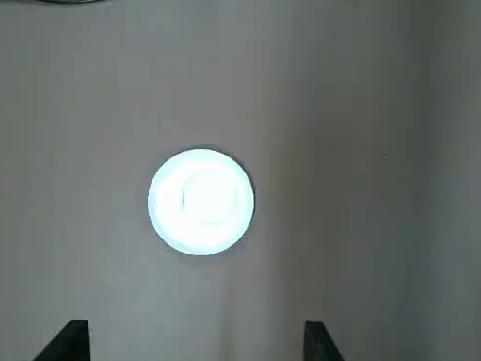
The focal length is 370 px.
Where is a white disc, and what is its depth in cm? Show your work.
Location: (200, 196)
Opposite edges: (148, 202), (253, 202)
Apparent size = 253 - 148 = 105 px
Actual size ≈ 18.5 cm
Distance = focal length · actual size / apparent size = 370 · 18.5 / 105 = 65.2 cm
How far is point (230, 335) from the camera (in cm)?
65.5
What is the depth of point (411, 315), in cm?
65.2
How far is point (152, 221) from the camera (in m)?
0.64
